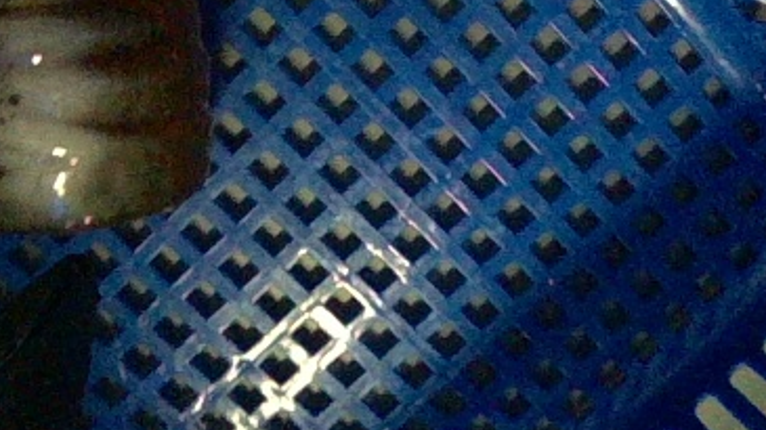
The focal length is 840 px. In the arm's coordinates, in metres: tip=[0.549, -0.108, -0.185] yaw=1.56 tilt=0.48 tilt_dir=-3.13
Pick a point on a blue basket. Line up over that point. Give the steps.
Blue basket: at (448, 342)
Where the gripper would land: (393, 160)
Error right in the image ~ 0.018 m
Error up in the image ~ -0.056 m
Image right, in the arm's axes = (cos(yaw), sin(yaw)) = (cos(1.56), sin(1.56)) = (0.011, 1.000)
Image up, in the arm's axes = (-sin(yaw), cos(yaw)) = (-1.000, 0.011)
Move = error right * image right + error up * image up = 0.018 * (0.011, 1.000) + (-0.056) * (-1.000, 0.011) = (0.056, 0.017) m
New position = tip + move = (0.549, -0.108) + (0.056, 0.017) = (0.605, -0.091) m
Distance to move = sqrt(0.056**2 + 0.017**2) = 0.059 m
Already lined up (within 0.02 m)? 0.059 >= 0.02, so no
